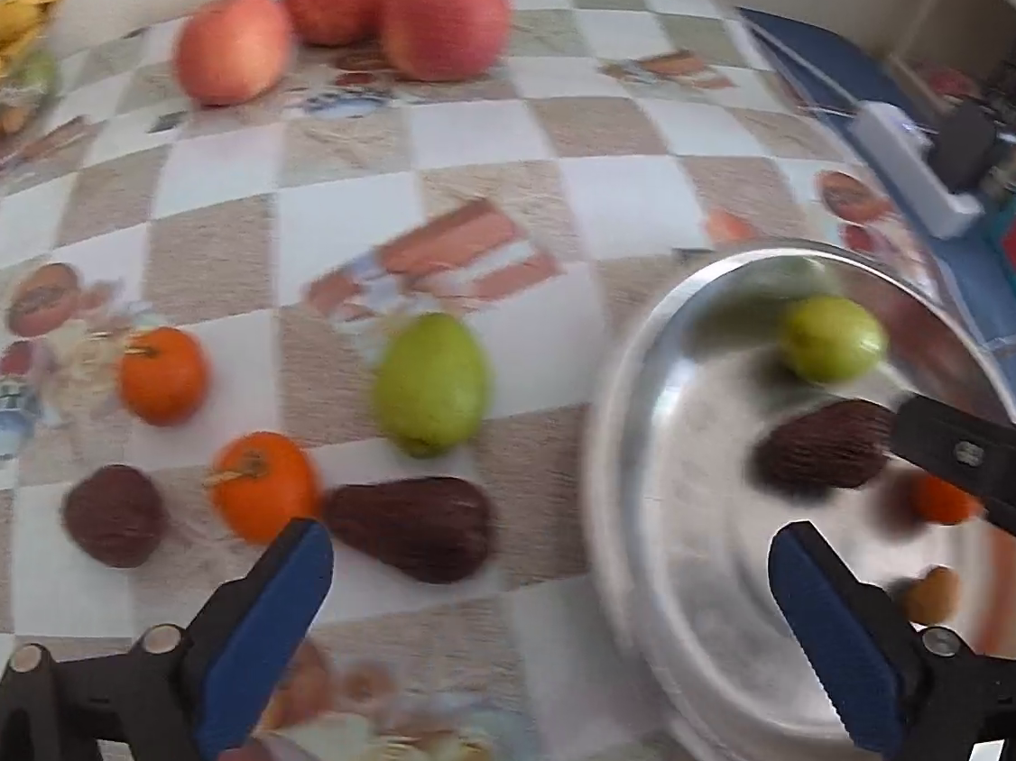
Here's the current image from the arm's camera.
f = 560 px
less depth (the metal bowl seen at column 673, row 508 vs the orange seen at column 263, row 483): the orange
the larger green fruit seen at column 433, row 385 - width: 4 centimeters
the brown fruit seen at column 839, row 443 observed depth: 18 centimeters
